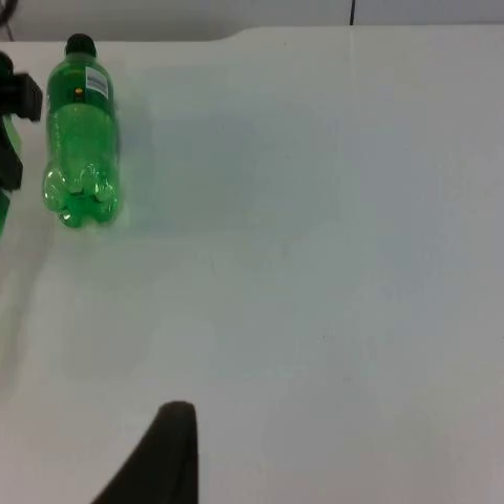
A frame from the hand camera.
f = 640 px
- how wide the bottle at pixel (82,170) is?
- Looks like 0.060 meters.
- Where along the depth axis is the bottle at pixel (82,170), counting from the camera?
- Approximately 0.515 meters.
